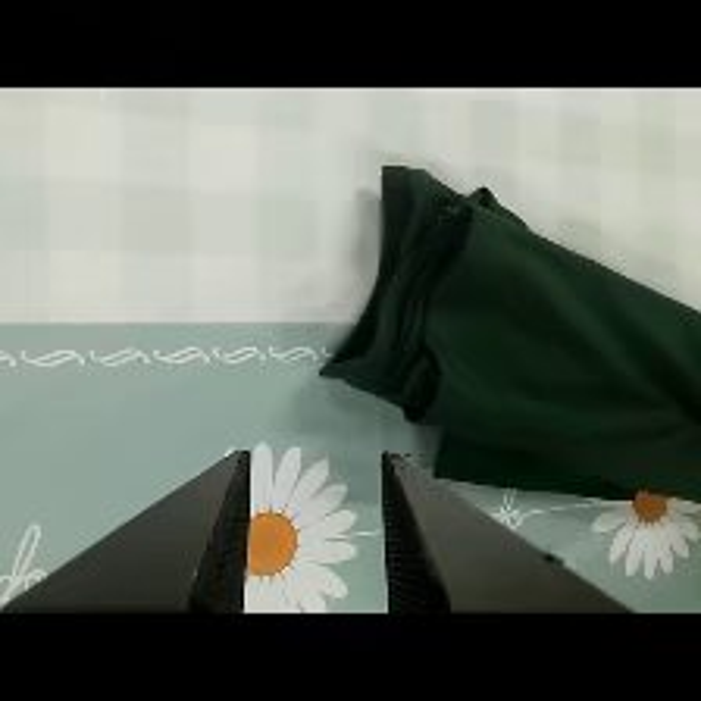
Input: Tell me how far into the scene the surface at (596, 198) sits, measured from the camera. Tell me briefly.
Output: About 55.9 centimeters from the camera.
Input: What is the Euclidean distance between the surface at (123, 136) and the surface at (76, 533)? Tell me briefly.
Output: Approximately 22.0 centimeters.
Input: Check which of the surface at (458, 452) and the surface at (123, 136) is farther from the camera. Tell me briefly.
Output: The surface at (458, 452) is deeper.
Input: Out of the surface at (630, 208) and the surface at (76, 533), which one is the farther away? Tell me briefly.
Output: The surface at (630, 208) is deeper.
